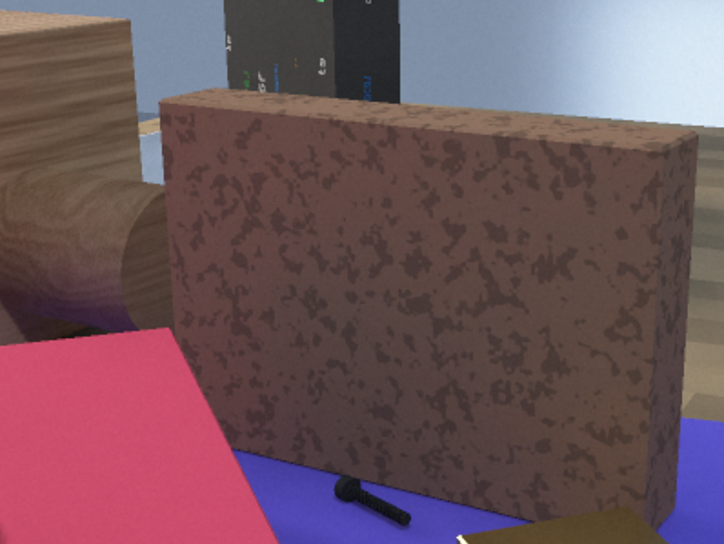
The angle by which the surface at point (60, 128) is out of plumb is 0°.
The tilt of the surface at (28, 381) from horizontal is 0°.
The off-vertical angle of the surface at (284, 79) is 0°.
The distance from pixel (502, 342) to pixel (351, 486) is 2.0 inches.
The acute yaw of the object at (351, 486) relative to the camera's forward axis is 38°.
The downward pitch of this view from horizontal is 16°.
